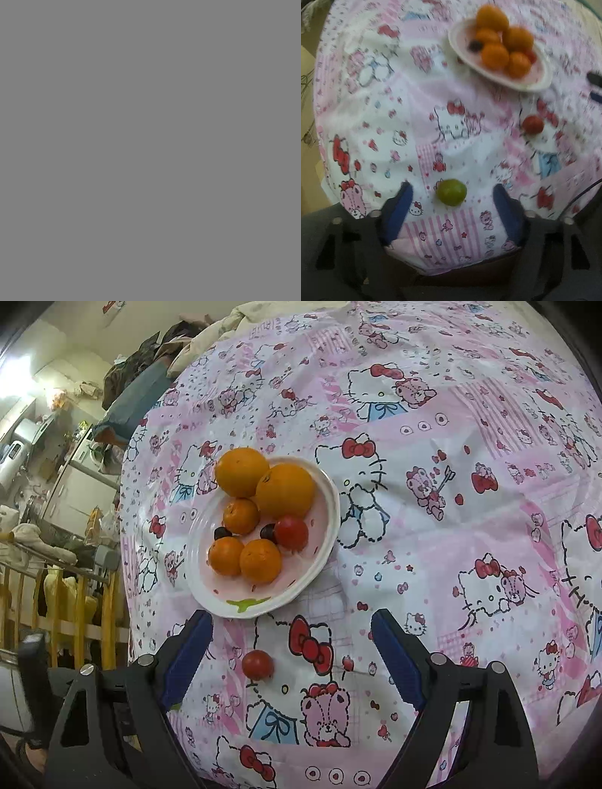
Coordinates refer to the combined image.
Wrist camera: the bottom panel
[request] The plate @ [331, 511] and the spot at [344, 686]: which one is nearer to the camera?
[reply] spot at [344, 686]
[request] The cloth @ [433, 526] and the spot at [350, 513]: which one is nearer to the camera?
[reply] cloth @ [433, 526]
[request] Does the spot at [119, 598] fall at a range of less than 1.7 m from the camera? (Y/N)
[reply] Y
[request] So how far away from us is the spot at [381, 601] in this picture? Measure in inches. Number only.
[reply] 6.7
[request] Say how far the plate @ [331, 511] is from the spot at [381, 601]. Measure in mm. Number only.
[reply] 94
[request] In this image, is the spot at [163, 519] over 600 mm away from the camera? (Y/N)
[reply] N
